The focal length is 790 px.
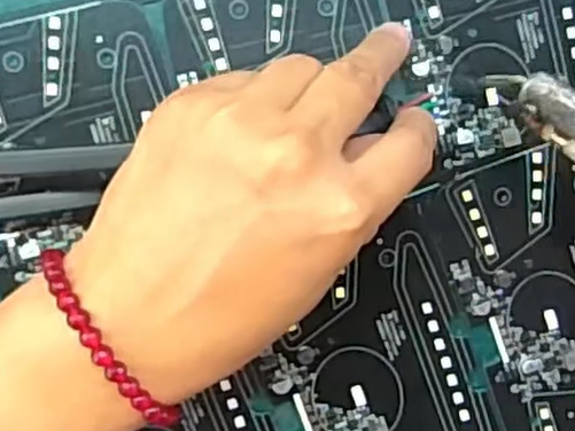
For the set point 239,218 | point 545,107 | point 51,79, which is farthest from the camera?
point 51,79

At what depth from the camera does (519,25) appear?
11.41 inches

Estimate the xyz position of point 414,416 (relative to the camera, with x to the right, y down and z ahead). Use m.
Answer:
(0.049, 0.077, 0.300)

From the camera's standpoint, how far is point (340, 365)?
11.72 inches

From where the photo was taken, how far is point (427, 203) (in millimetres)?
294

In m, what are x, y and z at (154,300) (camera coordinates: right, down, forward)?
(-0.037, 0.024, 0.225)

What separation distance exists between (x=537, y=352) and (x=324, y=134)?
0.458ft

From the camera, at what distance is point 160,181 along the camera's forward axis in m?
0.224

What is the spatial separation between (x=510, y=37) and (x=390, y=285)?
104 mm

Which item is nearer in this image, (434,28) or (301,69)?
(301,69)

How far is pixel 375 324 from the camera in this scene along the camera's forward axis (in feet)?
0.972

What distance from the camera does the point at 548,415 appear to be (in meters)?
0.302

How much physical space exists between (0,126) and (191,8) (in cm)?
7.8

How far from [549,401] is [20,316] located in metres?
0.196

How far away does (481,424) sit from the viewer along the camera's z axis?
0.989ft

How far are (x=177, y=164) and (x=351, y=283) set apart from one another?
98 millimetres

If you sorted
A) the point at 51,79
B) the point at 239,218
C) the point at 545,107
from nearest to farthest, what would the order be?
the point at 239,218 → the point at 545,107 → the point at 51,79

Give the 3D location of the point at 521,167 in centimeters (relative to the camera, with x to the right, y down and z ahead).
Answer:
(8.9, -1.8, 29.2)

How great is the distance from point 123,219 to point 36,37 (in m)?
0.094

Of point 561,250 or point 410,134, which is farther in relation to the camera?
point 561,250

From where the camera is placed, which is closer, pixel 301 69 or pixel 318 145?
pixel 318 145

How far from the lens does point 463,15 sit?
289 mm

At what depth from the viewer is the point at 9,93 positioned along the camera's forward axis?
0.287 meters
